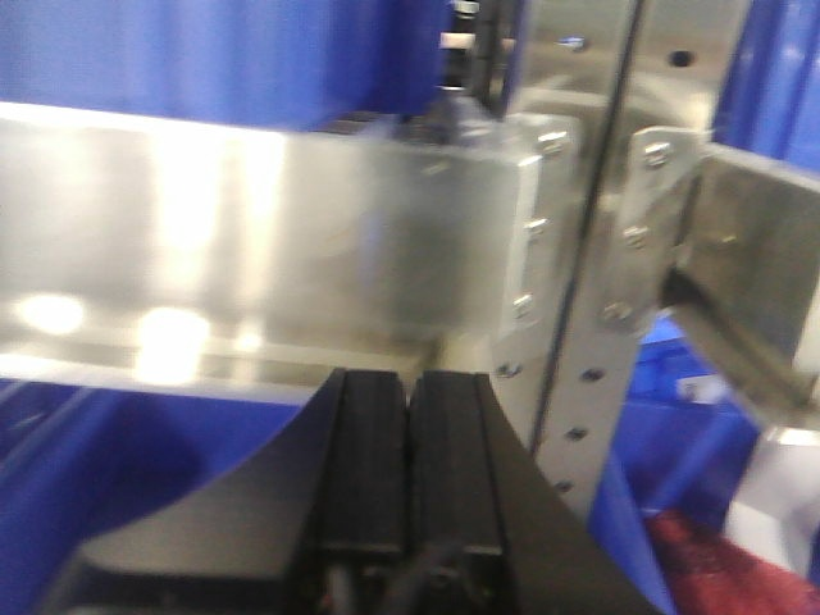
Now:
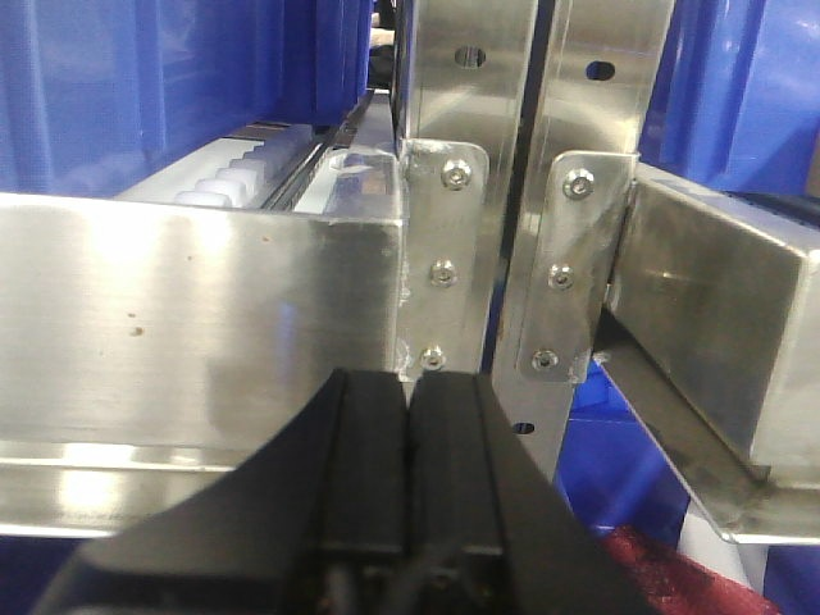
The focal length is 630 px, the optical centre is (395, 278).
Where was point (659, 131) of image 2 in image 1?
[724, 123]
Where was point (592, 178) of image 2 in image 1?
[668, 150]
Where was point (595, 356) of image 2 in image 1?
[662, 311]
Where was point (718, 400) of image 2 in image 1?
[771, 328]
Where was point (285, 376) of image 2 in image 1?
[440, 273]
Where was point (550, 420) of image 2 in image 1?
[617, 368]
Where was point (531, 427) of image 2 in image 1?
[599, 374]
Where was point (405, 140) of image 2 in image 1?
[507, 115]
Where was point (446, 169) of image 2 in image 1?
[545, 139]
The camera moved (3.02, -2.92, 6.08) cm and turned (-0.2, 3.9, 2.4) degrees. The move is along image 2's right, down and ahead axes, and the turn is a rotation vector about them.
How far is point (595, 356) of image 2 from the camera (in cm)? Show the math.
Same point in image 1: (662, 311)
Lens distortion: small
Corrected for the turn = (662, 311) rotated by (0.2, -3.9, -2.4) degrees = (614, 298)
Parallax in y = 298 - 356 = -58 px
Pixels from centre = 298 - 278 = 20 px
Depth = (focal length × move down - pixels from centre × move ahead) / parallax = (630 × (-2.92) - 20 × 6.08) / (-58) = (-1839.6 - 121.6) / (-58) = -1961.2 / (-58) = 33.8 cm
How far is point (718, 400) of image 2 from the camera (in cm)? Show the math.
Same point in image 1: (771, 328)
Lens distortion: small
Corrected for the turn = (771, 328) rotated by (0.2, -3.9, -2.4) degrees = (717, 310)
Parallax in y = 310 - 400 = -90 px
Pixels from centre = 310 - 278 = 32 px
Depth = (focal length × move down - pixels from centre × move ahead) / parallax = (630 × (-2.92) - 32 × 6.08) / (-90) = (-1839.6 - 194.56) / (-90) = -2034.16 / (-90) = 22.6 cm
